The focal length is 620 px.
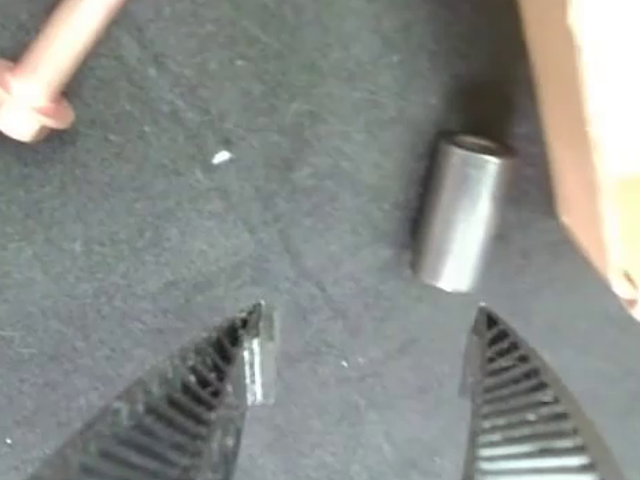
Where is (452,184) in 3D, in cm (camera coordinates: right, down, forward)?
(3.4, -1.4, 16.2)

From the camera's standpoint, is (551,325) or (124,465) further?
(551,325)

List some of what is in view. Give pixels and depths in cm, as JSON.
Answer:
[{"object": "grey sleeve", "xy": [462, 214], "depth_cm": 16.3}, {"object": "cardboard box", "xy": [628, 73], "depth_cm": 15.3}]

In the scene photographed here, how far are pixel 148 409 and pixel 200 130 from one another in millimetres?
82

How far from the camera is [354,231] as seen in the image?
17.2 centimetres

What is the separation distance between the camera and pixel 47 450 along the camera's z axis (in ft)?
0.651

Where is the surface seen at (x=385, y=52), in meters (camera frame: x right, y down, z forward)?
(0.016, -0.046, 0.153)

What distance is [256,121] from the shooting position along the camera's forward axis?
6.20 inches

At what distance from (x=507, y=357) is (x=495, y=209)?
62 millimetres

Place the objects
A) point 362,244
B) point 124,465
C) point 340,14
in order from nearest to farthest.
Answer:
point 124,465
point 340,14
point 362,244

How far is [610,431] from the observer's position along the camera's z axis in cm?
20.6

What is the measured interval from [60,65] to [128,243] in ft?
0.170

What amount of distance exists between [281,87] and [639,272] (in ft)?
0.307

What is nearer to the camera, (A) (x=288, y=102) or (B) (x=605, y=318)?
(A) (x=288, y=102)

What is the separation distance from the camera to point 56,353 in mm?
183

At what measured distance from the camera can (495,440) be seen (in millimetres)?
92

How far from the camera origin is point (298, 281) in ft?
0.582

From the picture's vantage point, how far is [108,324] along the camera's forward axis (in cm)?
18.0
